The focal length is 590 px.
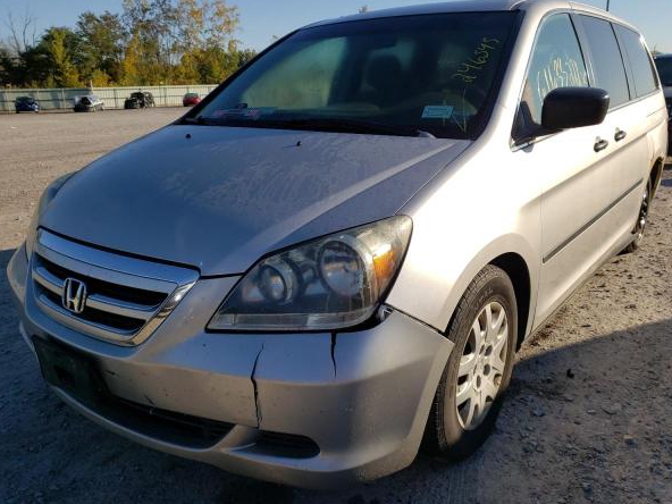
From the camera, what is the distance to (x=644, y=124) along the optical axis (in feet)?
13.1

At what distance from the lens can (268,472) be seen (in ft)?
5.53

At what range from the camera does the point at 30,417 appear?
2.58 meters

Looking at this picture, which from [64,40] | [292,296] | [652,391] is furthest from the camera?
[64,40]

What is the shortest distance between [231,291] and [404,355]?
20.7 inches

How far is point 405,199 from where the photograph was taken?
5.97ft

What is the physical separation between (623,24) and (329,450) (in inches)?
161

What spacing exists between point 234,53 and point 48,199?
2768 inches

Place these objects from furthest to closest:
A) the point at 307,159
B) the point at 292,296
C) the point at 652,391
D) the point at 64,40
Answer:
the point at 64,40
the point at 652,391
the point at 307,159
the point at 292,296

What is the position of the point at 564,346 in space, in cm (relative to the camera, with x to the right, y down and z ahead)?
(124, 52, 319)

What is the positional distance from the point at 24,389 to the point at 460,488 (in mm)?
2052

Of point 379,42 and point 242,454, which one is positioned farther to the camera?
point 379,42

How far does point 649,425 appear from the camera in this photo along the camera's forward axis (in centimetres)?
245

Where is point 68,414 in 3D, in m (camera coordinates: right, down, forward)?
(-1.18, 0.72, 2.59)

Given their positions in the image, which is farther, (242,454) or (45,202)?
(45,202)

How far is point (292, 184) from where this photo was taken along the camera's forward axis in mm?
2003

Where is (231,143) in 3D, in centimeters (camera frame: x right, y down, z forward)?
(-45, -46, 250)

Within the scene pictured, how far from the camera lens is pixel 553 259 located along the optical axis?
8.52ft

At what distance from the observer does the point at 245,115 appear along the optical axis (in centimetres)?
293

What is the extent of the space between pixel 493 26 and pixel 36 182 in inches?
292

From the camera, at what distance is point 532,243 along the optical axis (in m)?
2.33

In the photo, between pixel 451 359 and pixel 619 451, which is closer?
pixel 451 359

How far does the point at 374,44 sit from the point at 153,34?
7039cm
